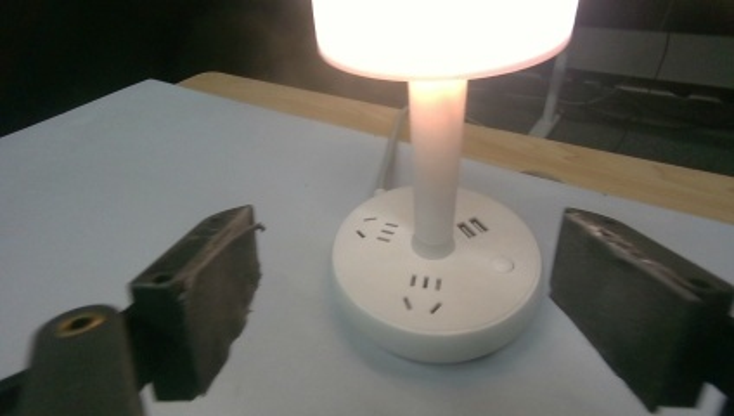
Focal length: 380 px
Let me know whether the small round button @ (502, 264) is farther from the camera than 50 centimeters.
No.

Nearer to camera: the point at (658, 32), or the stem @ (435, 174)?
That's the stem @ (435, 174).

Less than 40 centimeters between the lens and the point at (442, 214)?
Yes.

Could you estimate how far the point at (695, 292) is from the camera? No need to be exact.
Looks like 6 centimeters.

